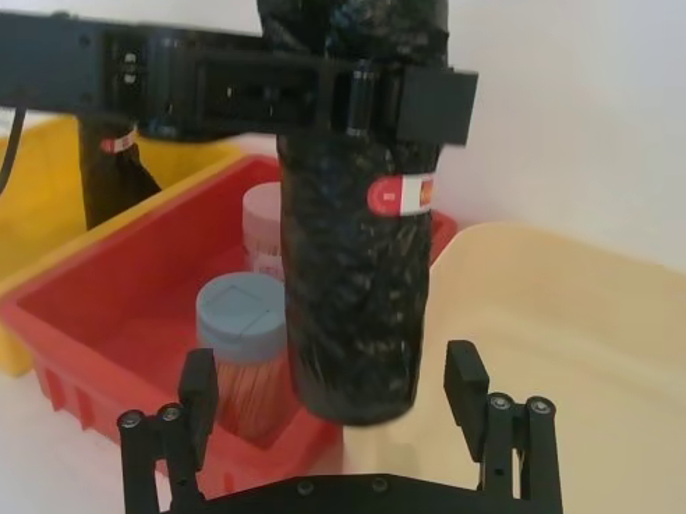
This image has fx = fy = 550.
Q1. Estimate how far from the lens the point at [322, 367] is.
A1. 170 millimetres

Q2. Estimate how far from the lens the point at [409, 152] is.
A2. 142 millimetres

Q3. Estimate how far from the lens the point at [526, 290] is.
A3. 401 millimetres

Q4. Estimate how far from the lens the point at [17, 353] is.
A4. 309 millimetres

Q5. Estimate how far from the lens the point at [137, 52] is.
A5. 136 millimetres

Q6. Estimate how far from the lens the point at [492, 457] is.
A6. 138 millimetres

Q7. Where along the depth axis is the point at [315, 212], counting from the camera?
A7. 149 millimetres

